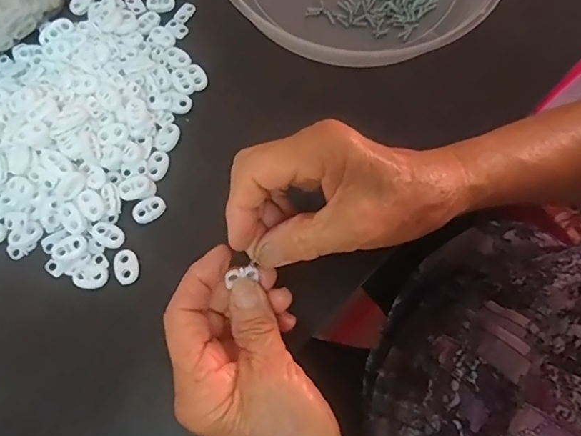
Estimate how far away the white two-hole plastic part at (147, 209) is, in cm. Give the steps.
Edge pixels: (133, 219), (164, 201)
Real size ≈ 2.4 cm
Size in pixels = √((164 − 133)² + (219 − 201)²) = 36 px
Focal length ≈ 480 px
Distance from the camera = focal length × real size ÷ size in pixels = 480 × 2.4 ÷ 36 = 32.0 cm
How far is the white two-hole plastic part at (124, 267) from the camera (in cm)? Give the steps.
Edge pixels: (126, 249), (126, 285)
Real size ≈ 2.4 cm
Size in pixels = 285 − 249 = 36 px
Distance from the camera = focal length × real size ÷ size in pixels = 480 × 2.4 ÷ 36 = 32.0 cm
